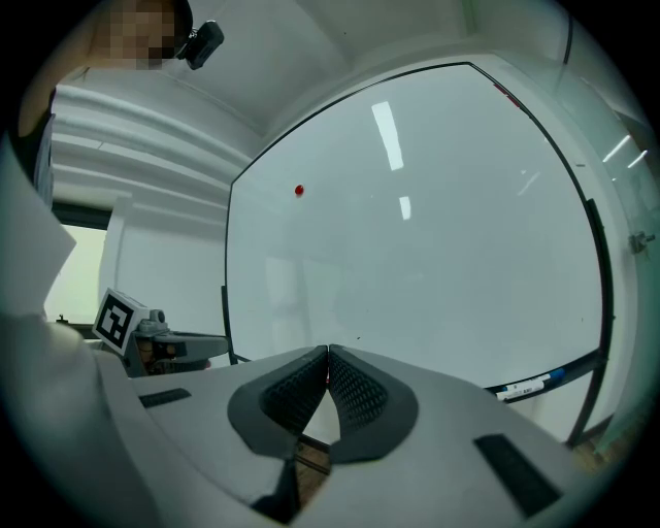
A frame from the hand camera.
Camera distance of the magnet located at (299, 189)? 0.439 m
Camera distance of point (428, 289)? 0.250 m
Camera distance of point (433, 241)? 0.252 m
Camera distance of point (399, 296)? 0.275 m
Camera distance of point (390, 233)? 0.296 m
